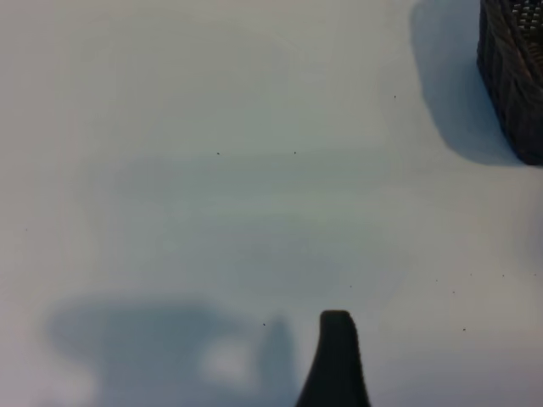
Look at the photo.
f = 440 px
<question>Between point (497, 164) and point (489, 361), which is nearer the lens?</question>
<answer>point (489, 361)</answer>
<question>I'm trying to tell which is farther from the camera, point (157, 25) or point (25, 231).</question>
<answer>point (157, 25)</answer>
<question>Please compute the straight-line distance between point (125, 346) and point (371, 242). Measure in cm. Roughly is fine. Spell it out.</question>
<answer>eighteen centimetres</answer>
<question>is the camera less than 80 centimetres away from point (8, 65)</question>
<answer>yes</answer>
